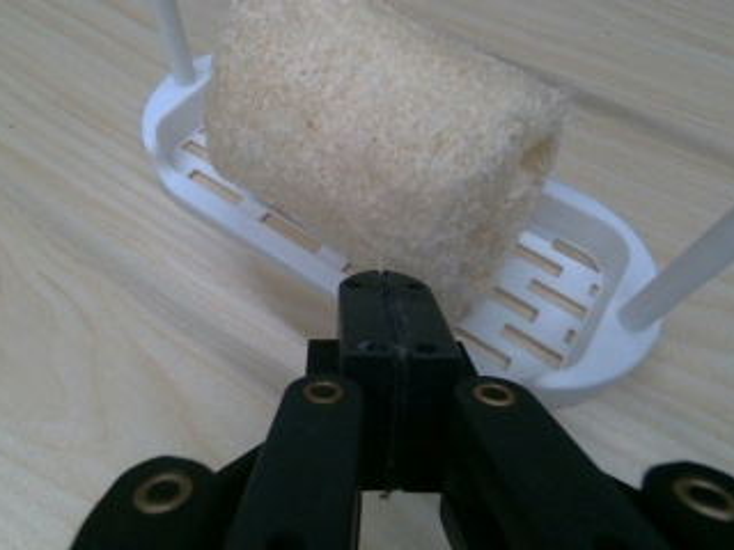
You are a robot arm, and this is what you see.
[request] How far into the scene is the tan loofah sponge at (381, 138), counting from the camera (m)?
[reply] 0.107 meters
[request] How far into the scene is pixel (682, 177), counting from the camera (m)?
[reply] 0.179 meters
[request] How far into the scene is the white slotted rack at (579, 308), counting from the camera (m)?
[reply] 0.148 meters
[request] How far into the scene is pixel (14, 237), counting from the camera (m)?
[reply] 0.150 meters
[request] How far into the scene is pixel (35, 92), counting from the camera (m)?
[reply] 0.182 meters
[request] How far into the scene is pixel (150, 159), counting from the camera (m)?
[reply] 0.155 meters
